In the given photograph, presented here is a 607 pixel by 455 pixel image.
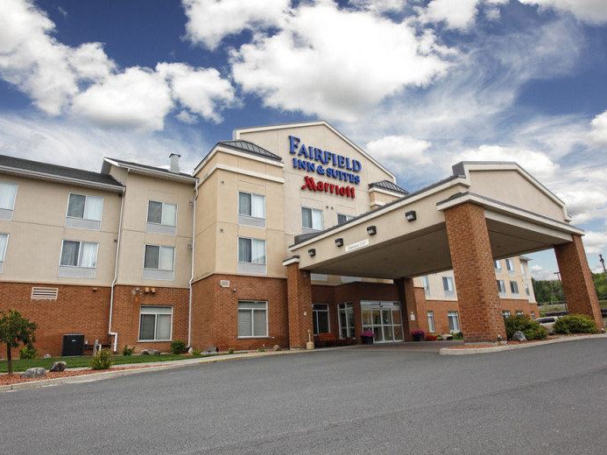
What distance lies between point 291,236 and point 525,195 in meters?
12.1

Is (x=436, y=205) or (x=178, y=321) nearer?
(x=436, y=205)

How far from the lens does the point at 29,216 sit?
18.8 metres

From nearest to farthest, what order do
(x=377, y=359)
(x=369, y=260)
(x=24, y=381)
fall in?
(x=24, y=381), (x=377, y=359), (x=369, y=260)

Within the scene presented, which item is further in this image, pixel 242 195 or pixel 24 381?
pixel 242 195

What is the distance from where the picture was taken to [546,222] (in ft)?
47.7

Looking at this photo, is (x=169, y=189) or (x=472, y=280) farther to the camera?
(x=169, y=189)

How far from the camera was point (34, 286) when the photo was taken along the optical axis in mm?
18126

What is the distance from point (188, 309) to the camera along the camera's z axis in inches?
830

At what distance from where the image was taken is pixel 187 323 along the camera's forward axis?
20.8 m

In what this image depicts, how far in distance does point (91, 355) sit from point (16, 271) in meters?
5.32

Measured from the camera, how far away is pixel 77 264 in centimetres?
1946

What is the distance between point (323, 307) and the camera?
2310cm

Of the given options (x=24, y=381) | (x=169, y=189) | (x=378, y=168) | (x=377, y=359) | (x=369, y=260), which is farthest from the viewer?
(x=378, y=168)

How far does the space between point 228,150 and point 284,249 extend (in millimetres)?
6362

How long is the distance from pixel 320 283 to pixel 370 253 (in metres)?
6.49

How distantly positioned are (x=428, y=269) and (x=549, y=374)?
54.8 feet

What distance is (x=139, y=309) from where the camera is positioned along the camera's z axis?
64.4 feet

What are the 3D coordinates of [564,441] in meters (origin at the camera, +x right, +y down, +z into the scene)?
(2.36, 1.93, 3.51)

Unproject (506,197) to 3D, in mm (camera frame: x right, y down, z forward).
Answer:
(7292, -1087, 13909)

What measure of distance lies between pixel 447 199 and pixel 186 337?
50.2 ft

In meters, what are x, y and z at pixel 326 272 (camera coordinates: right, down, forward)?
(1.29, 2.55, 21.79)

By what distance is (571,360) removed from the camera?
25.7 ft
